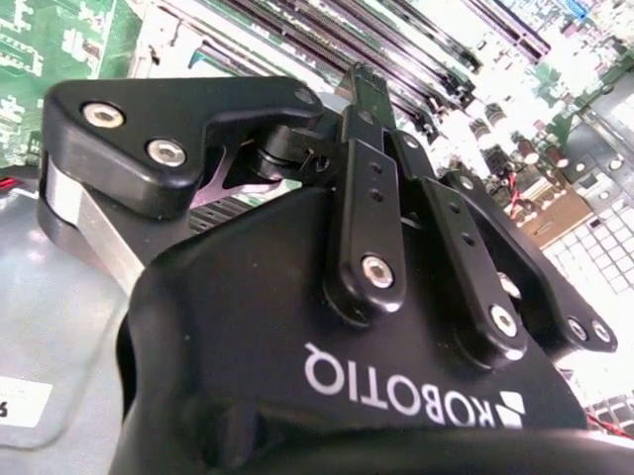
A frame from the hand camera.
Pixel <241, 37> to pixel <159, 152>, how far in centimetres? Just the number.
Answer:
10.8
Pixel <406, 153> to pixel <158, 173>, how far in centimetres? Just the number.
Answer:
6.9
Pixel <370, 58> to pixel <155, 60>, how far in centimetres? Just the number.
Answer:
8.9
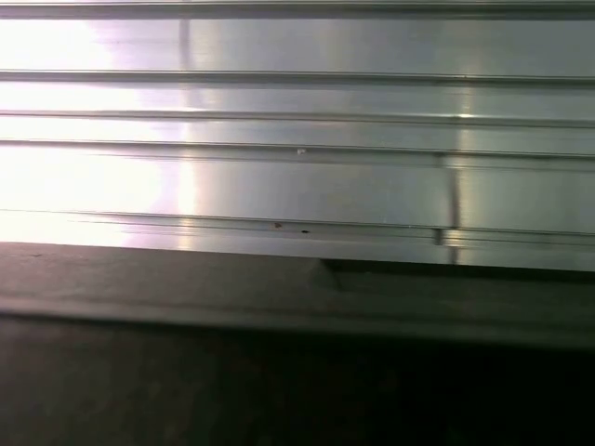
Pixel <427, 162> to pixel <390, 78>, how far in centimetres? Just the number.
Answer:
5.1
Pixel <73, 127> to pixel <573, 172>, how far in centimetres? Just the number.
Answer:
28.3
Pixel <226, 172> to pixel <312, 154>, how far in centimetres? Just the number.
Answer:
5.2
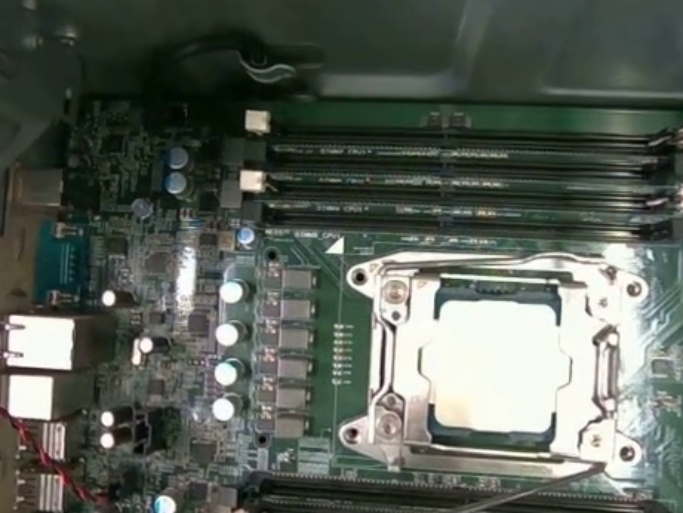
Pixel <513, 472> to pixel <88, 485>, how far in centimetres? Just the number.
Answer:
15.3
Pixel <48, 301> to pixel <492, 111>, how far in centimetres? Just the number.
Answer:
17.2
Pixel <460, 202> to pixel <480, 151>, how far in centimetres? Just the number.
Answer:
1.9
